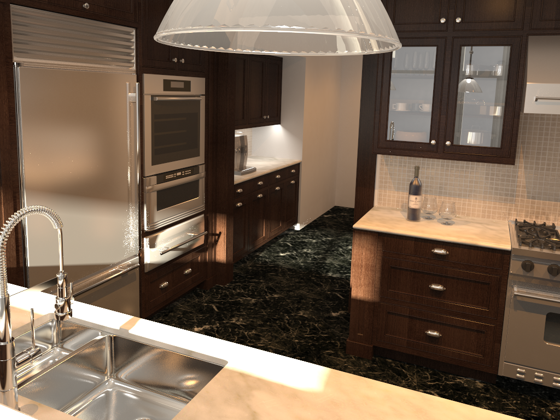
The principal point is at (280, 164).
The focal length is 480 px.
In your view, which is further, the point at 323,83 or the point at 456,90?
the point at 323,83

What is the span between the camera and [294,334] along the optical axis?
11.6 feet

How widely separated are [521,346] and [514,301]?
276 mm

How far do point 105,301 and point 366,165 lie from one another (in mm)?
2073

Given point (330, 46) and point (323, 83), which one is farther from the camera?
point (323, 83)

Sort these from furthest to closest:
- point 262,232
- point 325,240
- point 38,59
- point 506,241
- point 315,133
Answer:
point 315,133, point 325,240, point 262,232, point 506,241, point 38,59

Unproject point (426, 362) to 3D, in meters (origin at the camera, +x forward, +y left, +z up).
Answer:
(3.14, -0.96, -1.29)

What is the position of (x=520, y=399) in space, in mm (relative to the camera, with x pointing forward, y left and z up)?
(2845, -1416, -1385)

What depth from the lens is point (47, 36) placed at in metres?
2.57

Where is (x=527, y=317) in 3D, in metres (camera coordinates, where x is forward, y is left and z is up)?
(2.80, -1.44, -0.89)

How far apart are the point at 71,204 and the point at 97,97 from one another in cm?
65

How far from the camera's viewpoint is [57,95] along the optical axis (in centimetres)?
262

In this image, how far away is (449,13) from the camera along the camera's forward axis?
3061 mm

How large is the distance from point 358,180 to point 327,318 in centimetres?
111

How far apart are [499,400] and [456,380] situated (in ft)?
0.87

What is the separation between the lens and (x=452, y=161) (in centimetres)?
345

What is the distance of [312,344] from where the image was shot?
3.39 meters

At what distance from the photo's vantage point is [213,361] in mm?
1558

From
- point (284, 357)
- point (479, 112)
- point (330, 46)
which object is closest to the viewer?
point (330, 46)

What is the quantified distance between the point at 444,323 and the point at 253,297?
1676 millimetres

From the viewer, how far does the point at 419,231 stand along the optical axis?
302cm

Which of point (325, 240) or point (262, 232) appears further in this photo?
point (325, 240)

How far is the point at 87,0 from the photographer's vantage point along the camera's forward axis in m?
2.76
